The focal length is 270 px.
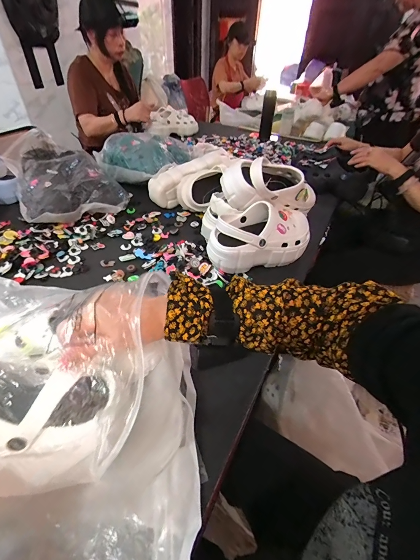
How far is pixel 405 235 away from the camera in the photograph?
98.4cm

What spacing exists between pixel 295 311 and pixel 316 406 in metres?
0.562

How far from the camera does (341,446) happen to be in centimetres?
67.6

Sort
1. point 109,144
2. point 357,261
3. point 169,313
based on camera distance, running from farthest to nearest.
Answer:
point 357,261
point 109,144
point 169,313

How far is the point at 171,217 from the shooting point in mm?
783

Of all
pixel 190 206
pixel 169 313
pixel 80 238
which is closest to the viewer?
pixel 169 313

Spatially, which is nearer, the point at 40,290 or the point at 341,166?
the point at 40,290

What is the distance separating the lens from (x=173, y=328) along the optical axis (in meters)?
0.300

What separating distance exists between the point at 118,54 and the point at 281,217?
1.504 meters

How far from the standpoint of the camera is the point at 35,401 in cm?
24.7

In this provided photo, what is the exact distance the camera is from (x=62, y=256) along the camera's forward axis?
0.619m

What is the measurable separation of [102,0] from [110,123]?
0.479 metres

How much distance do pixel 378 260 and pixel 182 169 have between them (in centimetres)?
82.8

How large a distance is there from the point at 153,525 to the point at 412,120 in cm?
254.8

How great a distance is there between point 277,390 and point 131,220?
30.90 inches

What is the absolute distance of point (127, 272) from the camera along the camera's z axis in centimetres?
58.3

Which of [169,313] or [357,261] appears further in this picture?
[357,261]

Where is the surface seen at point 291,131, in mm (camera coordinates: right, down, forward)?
(527, -957, 1770)

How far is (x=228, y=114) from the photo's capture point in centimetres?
213.6

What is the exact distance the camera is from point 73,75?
140.5 cm

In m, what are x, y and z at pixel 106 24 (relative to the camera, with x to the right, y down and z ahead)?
(-0.487, -1.205, 1.293)

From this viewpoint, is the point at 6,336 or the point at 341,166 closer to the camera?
the point at 6,336

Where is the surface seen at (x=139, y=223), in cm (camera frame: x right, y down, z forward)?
(-19.2, -15.2, 74.3)
